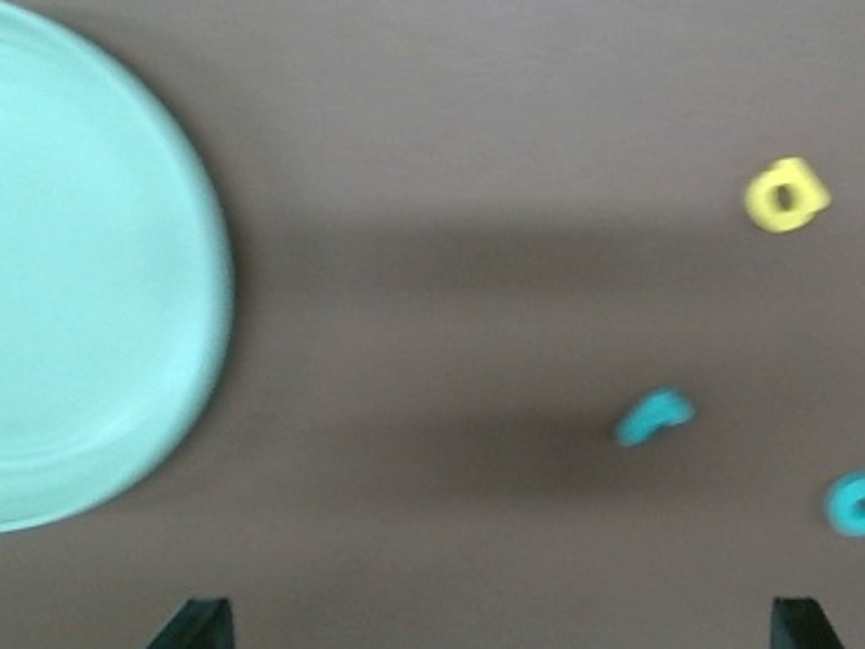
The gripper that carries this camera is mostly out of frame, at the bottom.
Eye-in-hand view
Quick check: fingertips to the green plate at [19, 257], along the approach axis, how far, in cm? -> About 18.2cm.
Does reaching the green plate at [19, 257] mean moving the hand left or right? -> It's left for the green plate at [19, 257].
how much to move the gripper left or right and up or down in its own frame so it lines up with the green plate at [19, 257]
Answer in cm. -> It's 19.5cm to the left and 5.3cm up.
